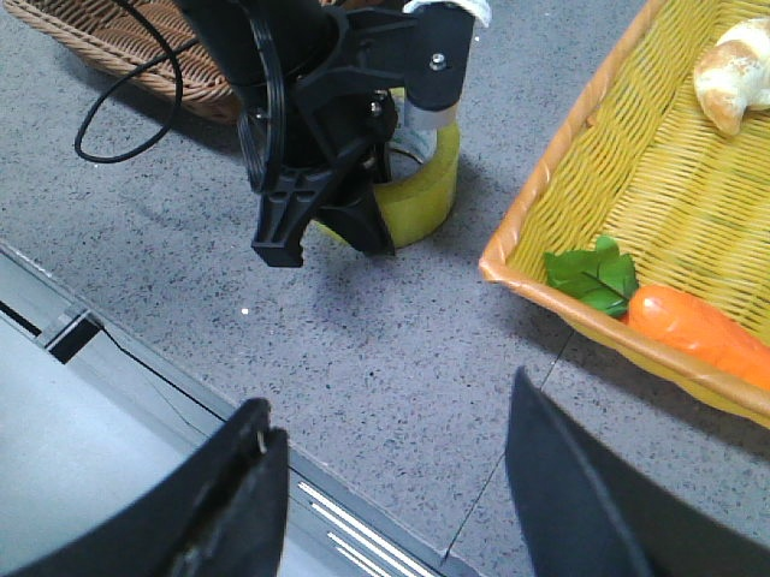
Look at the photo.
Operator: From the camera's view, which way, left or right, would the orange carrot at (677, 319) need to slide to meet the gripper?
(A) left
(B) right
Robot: A
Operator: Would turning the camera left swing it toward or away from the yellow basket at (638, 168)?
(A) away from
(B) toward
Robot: A
